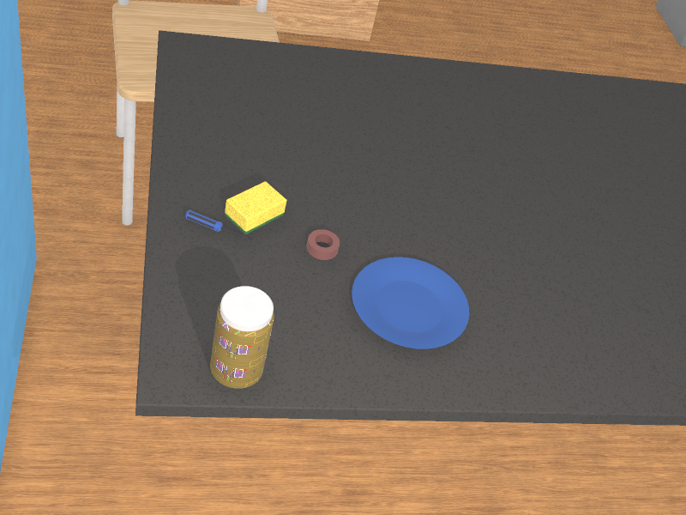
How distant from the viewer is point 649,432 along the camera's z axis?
7.889 ft

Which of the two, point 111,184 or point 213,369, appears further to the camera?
point 111,184

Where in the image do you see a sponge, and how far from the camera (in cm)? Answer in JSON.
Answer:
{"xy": [255, 207], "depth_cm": 157.7}

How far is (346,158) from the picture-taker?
177.3 centimetres

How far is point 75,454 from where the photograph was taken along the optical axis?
2055 mm

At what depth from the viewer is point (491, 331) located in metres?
1.53

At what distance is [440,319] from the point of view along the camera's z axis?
59.98 inches

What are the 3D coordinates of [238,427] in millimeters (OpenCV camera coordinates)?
(-247, 404, 2182)

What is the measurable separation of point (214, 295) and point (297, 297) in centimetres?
13.4

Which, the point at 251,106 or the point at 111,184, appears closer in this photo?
the point at 251,106

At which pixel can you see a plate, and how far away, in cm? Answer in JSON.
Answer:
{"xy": [410, 303], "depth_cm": 153.6}

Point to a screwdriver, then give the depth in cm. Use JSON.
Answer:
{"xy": [211, 223], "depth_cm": 156.3}

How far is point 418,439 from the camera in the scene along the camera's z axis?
2253 millimetres

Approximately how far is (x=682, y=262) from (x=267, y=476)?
1.02 meters

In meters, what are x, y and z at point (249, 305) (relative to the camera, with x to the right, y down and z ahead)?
(-0.130, 0.067, 1.277)

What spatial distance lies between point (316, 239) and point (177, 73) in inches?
20.46

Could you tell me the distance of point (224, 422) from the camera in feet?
7.17

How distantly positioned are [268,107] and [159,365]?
671 millimetres

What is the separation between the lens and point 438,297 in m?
1.56

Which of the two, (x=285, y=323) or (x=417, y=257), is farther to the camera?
(x=417, y=257)
